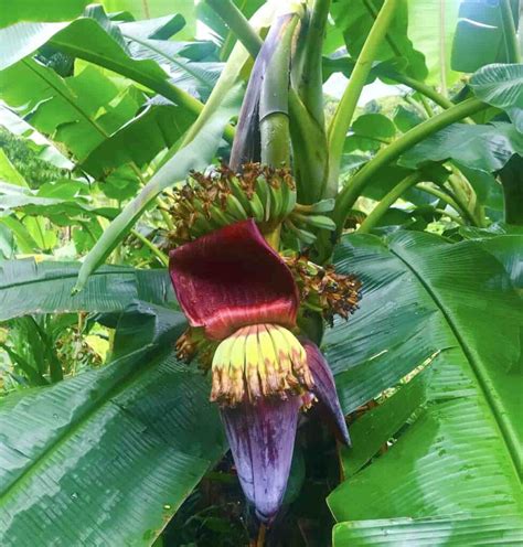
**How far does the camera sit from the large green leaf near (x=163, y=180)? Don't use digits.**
one hundred forty-seven centimetres

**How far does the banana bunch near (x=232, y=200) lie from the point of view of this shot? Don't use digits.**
one hundred fifty-nine centimetres

